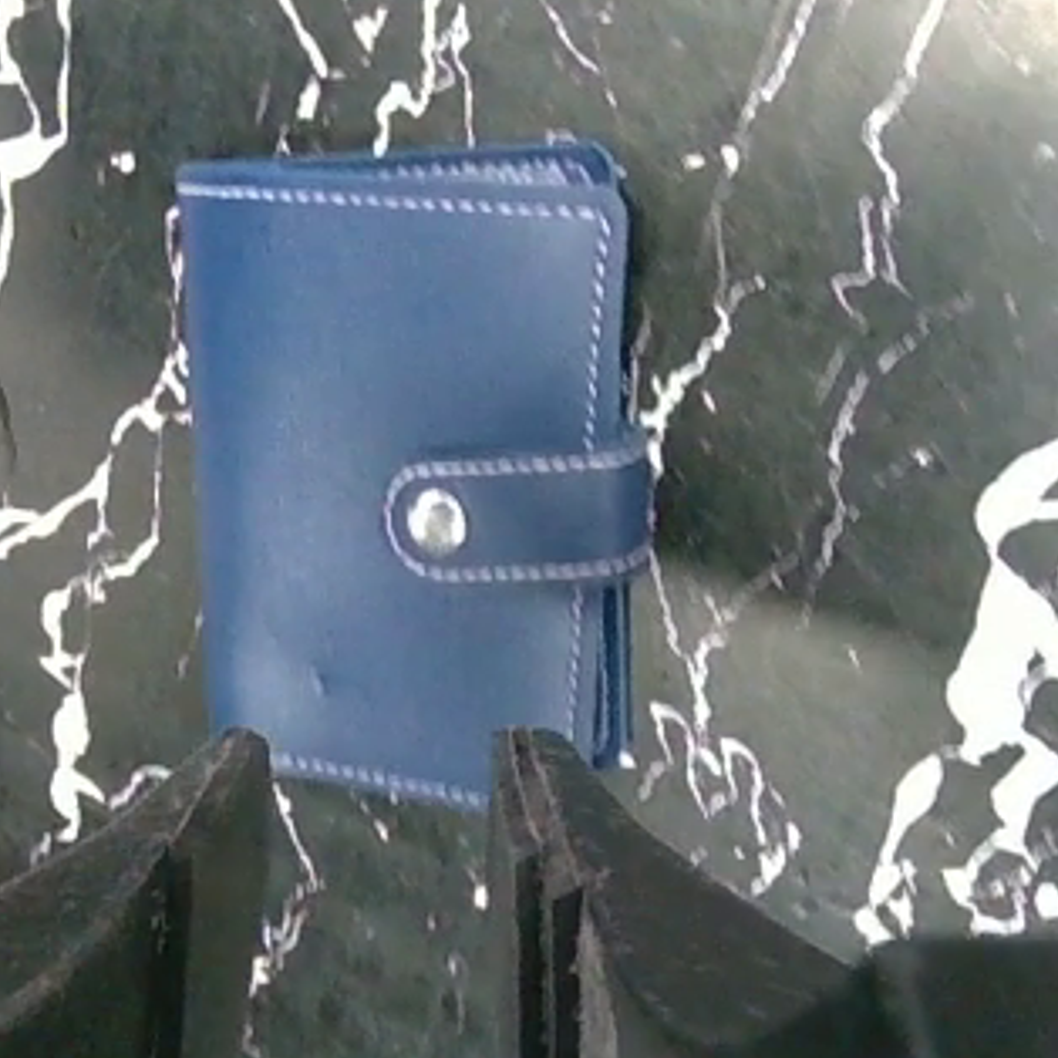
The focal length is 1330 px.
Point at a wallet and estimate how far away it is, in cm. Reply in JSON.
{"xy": [426, 480], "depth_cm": 20.7}
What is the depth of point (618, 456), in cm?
19.8
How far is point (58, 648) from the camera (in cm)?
27.5
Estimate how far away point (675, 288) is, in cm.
20.3
